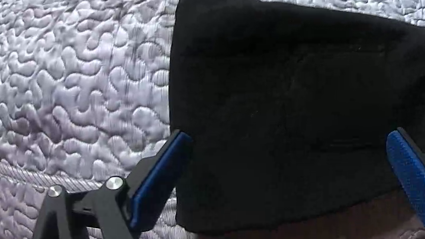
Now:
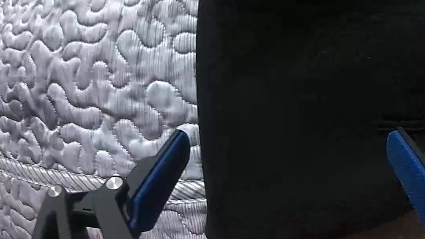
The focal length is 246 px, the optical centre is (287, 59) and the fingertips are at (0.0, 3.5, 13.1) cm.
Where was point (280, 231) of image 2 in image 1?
[244, 218]
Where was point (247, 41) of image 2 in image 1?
[211, 80]
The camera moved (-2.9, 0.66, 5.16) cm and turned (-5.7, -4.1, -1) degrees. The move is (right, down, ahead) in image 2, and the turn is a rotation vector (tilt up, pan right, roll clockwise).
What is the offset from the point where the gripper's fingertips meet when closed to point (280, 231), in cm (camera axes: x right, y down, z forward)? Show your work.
Same point in image 1: (244, 218)
Lens distortion: too large to triangulate
Depth by eye ≈ 11.6 cm
Right of the camera ≈ -0.4 cm
Down from the camera ≈ 9.9 cm
Offset = (right, down, depth) - fingertips = (-0.4, 9.9, 11.6) - (0.0, 3.5, 13.1) = (-0.4, 6.4, -1.5) cm
Would closing now pinch that exact spot? no
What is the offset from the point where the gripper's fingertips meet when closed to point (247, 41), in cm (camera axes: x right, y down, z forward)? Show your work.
Same point in image 1: (211, 80)
Lens distortion: too large to triangulate
Depth by eye ≈ 14.8 cm
Right of the camera = (x - centre x) * depth / focal length = (247 - 287) * 14.8 / 246 = -2.4 cm
Down from the camera = (y - centre y) * depth / focal length = (41 - 59) * 14.8 / 246 = -1.1 cm
Offset = (right, down, depth) - fingertips = (-2.4, -1.1, 14.8) - (0.0, 3.5, 13.1) = (-2.4, -4.6, 1.7) cm
Would closing now pinch that exact spot? no
